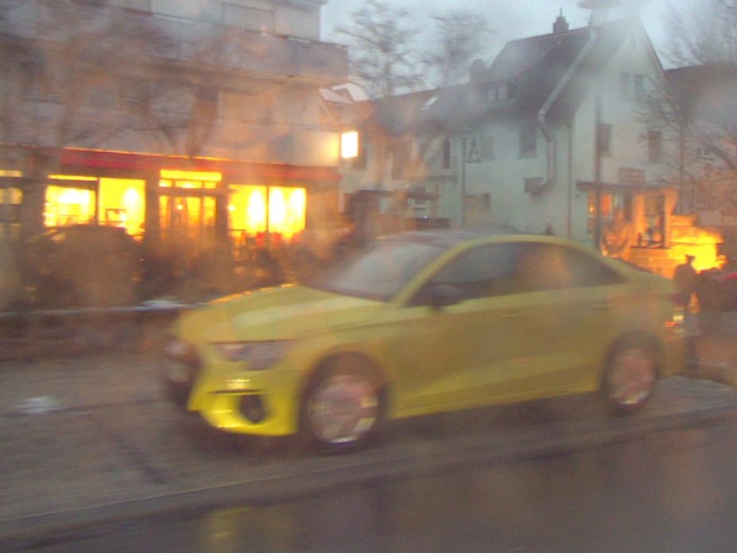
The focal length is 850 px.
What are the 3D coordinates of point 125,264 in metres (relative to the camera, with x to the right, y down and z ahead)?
(-2.70, -0.13, 9.45)

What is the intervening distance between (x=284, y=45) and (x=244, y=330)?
23.3 m

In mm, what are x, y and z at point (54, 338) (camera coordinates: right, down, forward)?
(-3271, 612, 8919)

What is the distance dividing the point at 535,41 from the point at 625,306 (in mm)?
38013

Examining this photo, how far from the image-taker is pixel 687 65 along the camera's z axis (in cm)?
973

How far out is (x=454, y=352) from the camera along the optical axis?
242 inches

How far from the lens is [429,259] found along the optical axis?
20.3 feet

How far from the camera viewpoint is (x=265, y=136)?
27382mm

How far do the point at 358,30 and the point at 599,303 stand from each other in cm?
652

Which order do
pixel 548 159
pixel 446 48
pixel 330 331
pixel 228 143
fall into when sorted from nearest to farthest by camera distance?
pixel 330 331, pixel 446 48, pixel 228 143, pixel 548 159

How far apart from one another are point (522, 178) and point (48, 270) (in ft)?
103

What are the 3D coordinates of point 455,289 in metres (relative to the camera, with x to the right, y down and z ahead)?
(0.62, 0.08, 6.03)

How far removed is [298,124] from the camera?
28071mm

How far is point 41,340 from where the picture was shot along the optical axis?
29.0 feet

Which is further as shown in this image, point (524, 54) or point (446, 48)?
point (524, 54)

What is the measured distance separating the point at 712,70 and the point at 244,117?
19211mm

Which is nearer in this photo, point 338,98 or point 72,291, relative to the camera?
point 72,291

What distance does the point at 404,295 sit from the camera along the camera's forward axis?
595 cm

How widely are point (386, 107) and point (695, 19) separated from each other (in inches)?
179

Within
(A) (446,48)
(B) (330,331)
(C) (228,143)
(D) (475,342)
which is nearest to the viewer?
(B) (330,331)

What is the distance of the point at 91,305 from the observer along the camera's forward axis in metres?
8.86

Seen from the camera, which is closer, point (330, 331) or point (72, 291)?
point (330, 331)

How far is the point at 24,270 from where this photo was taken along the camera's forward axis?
9.70m
